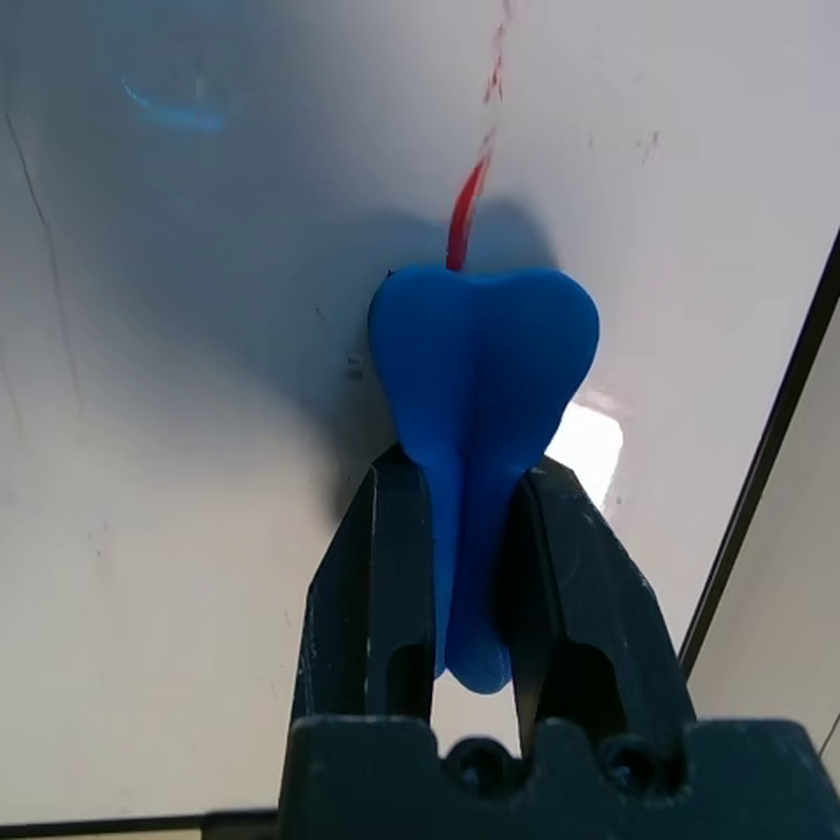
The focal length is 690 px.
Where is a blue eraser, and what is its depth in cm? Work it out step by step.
Position in the image: (482, 357)
Opposite edges: (483, 275), (483, 692)
Apparent size = 692 − 275 = 417 px
Actual size ≈ 6.8 cm
Distance = focal length × actual size / apparent size = 690 × 6.8 / 417 = 11.3 cm
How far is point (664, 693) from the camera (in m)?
0.074
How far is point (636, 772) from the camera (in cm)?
6.4
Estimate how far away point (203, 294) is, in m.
0.108
